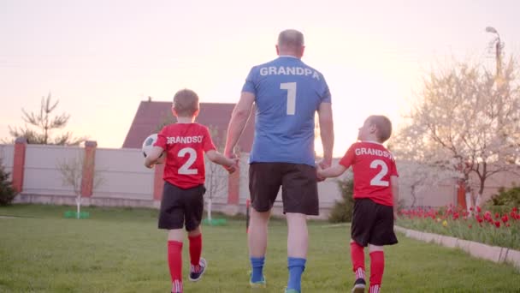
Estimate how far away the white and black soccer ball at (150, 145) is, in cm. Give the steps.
Edge pixels: (156, 133), (144, 157)
Real span ≈ 26.6 cm
Apparent span = √((156 - 144)² + (157 - 133)²) = 27 px
Focal length ≈ 640 px
Depth = focal length · real span / apparent span = 640 · 26.6 / 27 = 630.5 cm
